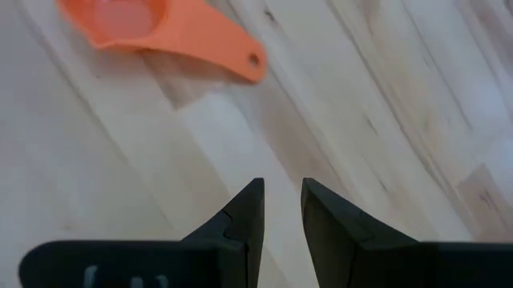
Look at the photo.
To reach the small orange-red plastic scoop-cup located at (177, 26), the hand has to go left.
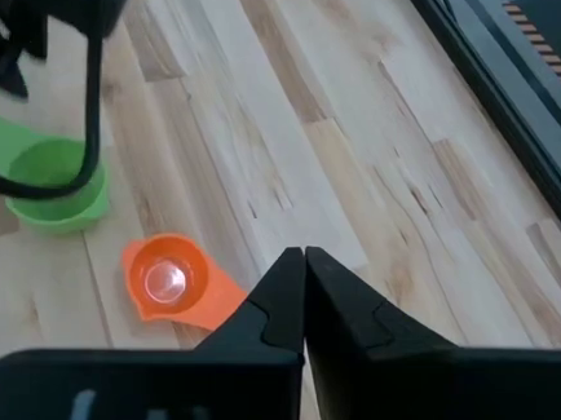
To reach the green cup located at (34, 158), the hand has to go left.
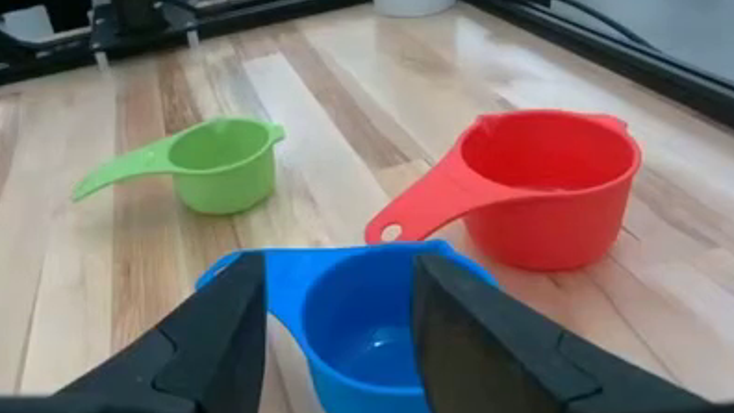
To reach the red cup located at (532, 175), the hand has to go right.
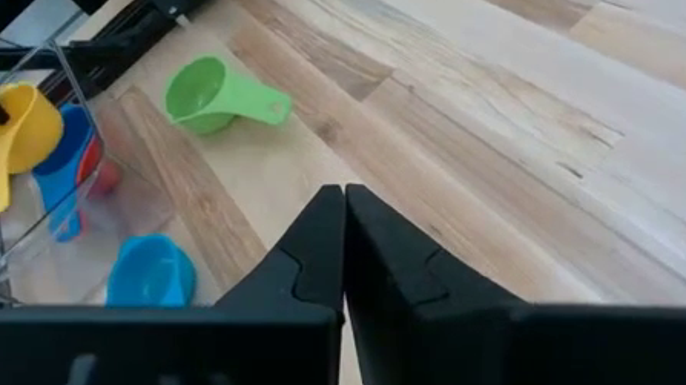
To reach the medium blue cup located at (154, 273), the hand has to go left.
